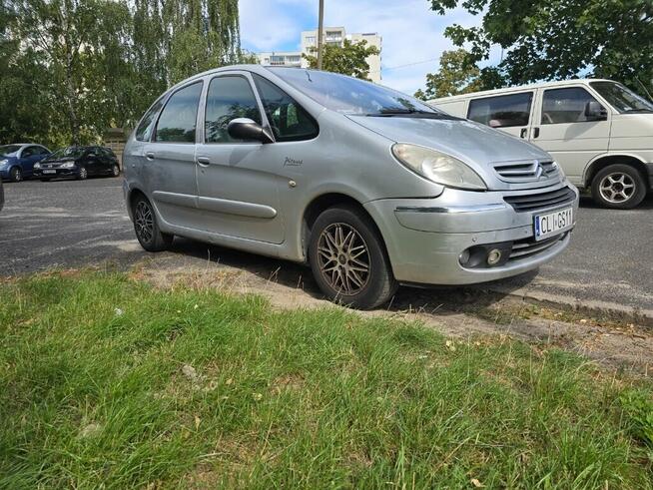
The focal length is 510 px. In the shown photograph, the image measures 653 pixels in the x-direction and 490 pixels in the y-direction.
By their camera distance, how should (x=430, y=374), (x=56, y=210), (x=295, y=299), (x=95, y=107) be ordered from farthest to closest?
(x=95, y=107) > (x=56, y=210) > (x=295, y=299) > (x=430, y=374)

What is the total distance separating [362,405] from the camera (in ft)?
6.17

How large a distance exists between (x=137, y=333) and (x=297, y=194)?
143 centimetres

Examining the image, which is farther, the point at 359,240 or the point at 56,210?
the point at 56,210

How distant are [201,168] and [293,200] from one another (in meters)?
1.11

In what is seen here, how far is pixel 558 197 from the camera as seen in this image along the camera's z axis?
10.9 feet

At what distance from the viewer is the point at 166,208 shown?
4.75 m

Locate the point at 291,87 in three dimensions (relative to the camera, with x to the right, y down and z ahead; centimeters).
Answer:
(-25, -113, 365)

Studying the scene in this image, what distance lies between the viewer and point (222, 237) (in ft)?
13.7

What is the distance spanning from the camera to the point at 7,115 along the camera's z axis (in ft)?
84.6

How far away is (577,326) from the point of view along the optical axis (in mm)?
2984

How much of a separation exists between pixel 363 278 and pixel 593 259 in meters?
2.43

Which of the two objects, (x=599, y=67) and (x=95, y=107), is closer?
(x=599, y=67)

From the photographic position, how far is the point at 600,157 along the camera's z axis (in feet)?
24.5

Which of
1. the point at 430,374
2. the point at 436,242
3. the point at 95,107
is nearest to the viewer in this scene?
the point at 430,374

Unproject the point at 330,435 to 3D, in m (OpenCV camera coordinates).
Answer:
(0.02, 0.64, 1.72)

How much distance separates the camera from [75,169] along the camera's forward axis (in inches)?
787

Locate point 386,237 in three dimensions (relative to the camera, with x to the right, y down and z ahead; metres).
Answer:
(0.36, -0.05, 3.01)

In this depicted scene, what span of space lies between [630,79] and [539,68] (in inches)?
75.3

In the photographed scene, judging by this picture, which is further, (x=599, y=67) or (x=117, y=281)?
(x=599, y=67)

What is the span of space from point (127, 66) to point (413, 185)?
27.8 meters

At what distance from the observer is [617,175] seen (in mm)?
7465

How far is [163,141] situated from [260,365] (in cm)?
323
